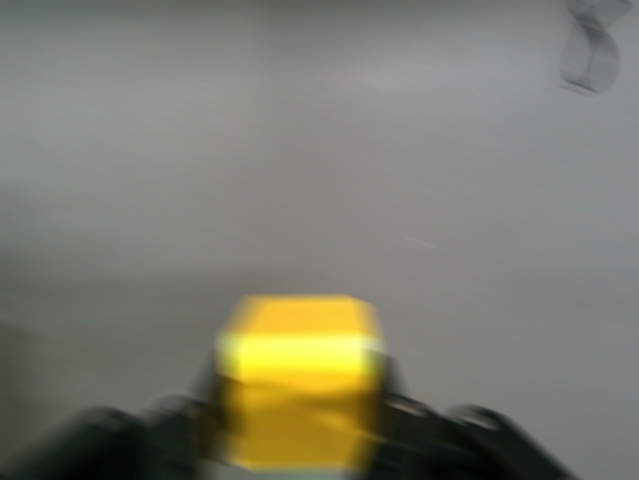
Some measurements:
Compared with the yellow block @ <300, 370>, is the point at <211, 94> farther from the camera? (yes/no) yes
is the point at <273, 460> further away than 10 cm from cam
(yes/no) yes
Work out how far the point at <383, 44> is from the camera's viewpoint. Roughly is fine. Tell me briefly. 48 cm, roughly.
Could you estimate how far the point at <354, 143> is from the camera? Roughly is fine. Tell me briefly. 51 cm.
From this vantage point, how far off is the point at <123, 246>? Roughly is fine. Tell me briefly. About 55 cm.
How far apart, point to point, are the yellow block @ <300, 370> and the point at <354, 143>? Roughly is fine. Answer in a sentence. It comes to 42 cm.
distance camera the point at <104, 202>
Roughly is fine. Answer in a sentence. It's roughly 53 cm from the lens.
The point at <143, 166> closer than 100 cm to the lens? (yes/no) yes
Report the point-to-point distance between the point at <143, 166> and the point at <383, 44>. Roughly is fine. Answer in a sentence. The distance is about 35 cm.
